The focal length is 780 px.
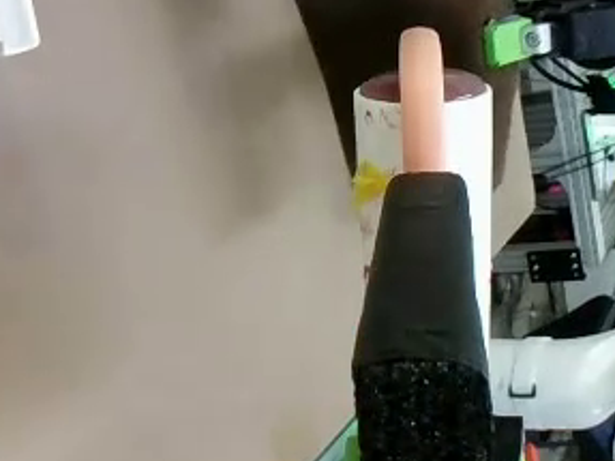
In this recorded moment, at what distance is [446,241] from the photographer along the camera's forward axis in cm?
14.4

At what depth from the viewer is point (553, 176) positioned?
1911 mm

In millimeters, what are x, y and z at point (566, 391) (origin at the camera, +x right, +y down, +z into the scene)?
(296, 185, 846)

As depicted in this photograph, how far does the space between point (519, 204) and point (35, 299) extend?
0.705m

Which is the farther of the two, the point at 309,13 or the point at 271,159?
the point at 271,159

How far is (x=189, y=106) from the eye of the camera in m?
0.472

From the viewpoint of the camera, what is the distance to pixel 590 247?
74.88 inches

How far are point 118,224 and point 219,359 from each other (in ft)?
0.384

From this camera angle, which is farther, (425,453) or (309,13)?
(309,13)

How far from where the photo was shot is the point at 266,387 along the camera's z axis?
0.525 meters

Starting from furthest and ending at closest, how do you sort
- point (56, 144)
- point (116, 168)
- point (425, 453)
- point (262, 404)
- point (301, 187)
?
point (301, 187), point (262, 404), point (116, 168), point (56, 144), point (425, 453)

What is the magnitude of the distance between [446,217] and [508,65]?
29.2cm

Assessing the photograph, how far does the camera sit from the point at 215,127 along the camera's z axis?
0.493 m

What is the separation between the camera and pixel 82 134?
0.404m

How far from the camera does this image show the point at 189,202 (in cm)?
47.1

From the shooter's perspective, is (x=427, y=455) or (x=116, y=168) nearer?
(x=427, y=455)

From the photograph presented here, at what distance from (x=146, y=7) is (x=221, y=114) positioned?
0.088 metres

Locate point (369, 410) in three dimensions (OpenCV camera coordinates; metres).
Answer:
(0.009, 0.026, 0.111)

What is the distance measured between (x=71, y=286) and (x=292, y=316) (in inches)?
7.72

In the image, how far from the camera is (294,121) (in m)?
0.562

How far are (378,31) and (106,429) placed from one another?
10.25 inches

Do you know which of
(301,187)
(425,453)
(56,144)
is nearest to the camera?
(425,453)

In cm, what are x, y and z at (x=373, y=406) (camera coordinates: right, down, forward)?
(0.9, 2.6, 11.1)
